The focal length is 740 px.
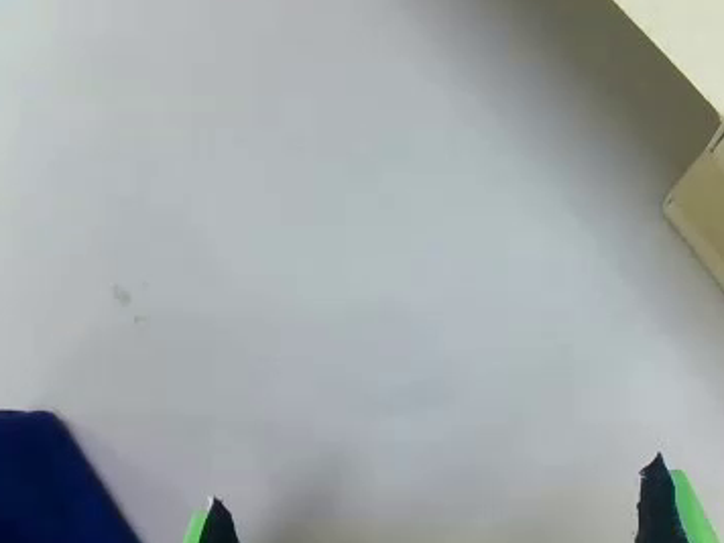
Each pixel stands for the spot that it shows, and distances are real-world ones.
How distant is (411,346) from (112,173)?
0.444ft

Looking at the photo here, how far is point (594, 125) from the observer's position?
24.5cm

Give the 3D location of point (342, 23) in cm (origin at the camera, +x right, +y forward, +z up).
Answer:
(-0.8, 26.9, 9.4)

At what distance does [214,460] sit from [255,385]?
1.24 inches

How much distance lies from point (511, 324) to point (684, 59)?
112 mm

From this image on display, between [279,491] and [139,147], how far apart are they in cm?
14.1

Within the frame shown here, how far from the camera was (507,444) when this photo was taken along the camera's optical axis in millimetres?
236

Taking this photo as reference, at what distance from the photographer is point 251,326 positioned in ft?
0.848

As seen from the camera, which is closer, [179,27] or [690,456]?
[690,456]

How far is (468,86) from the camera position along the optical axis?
25.6cm

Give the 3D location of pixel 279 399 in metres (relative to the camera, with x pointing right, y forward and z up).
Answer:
(-0.029, 0.253, -0.044)

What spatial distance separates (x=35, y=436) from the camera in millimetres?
243

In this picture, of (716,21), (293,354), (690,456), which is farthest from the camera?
(293,354)

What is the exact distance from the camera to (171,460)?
25.7cm

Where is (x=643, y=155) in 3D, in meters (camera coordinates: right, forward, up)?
(0.097, 0.240, 0.040)

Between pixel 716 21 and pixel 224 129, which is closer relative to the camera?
pixel 716 21

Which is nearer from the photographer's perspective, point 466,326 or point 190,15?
point 466,326

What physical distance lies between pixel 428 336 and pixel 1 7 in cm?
25.0

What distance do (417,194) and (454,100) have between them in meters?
0.037

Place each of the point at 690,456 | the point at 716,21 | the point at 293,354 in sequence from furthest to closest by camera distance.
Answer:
the point at 293,354, the point at 690,456, the point at 716,21

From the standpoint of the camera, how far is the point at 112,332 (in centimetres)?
26.9

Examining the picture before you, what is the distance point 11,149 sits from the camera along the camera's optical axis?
0.954ft

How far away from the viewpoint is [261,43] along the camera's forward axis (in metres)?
0.274
